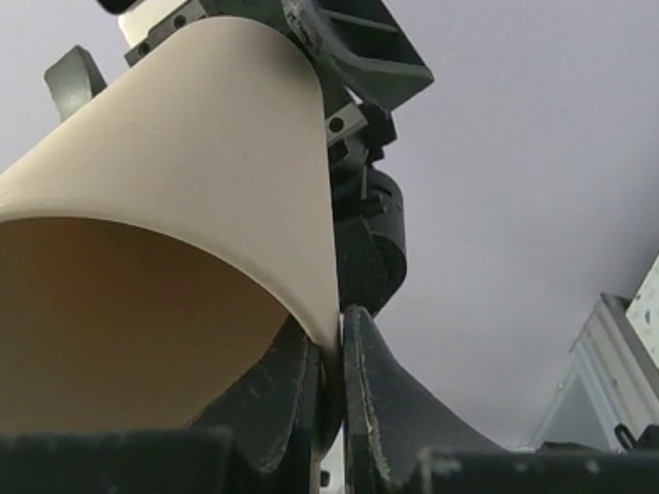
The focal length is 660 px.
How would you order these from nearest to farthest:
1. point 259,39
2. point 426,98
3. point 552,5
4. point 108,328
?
1. point 108,328
2. point 259,39
3. point 552,5
4. point 426,98

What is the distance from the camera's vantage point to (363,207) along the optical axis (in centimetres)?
35.7

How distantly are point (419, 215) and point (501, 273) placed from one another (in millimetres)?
131

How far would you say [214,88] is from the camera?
156 mm

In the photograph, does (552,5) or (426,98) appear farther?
(426,98)

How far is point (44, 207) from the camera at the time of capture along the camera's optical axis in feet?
0.335

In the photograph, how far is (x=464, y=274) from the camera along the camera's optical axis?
0.802 m

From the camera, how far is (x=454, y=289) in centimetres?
81.5

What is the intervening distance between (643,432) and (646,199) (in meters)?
0.257

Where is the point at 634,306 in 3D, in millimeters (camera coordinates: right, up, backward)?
(349, -68, -749)

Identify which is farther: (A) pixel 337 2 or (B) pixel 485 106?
(B) pixel 485 106

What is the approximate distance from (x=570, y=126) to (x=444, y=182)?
14.6 cm

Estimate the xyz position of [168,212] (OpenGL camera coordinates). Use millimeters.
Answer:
(-25, 5, -105)

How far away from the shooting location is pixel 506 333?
2.784ft

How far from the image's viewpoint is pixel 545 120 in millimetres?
697

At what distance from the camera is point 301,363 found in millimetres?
104

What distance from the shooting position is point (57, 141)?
0.408ft

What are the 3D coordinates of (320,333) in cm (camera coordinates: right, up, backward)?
(-0.2, -1.5, -11.5)

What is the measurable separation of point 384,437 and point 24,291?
108mm

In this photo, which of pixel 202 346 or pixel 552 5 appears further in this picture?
pixel 552 5

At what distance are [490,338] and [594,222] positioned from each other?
200mm

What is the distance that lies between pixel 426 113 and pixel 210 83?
1.850 feet

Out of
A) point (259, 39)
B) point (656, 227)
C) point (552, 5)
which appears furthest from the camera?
point (656, 227)
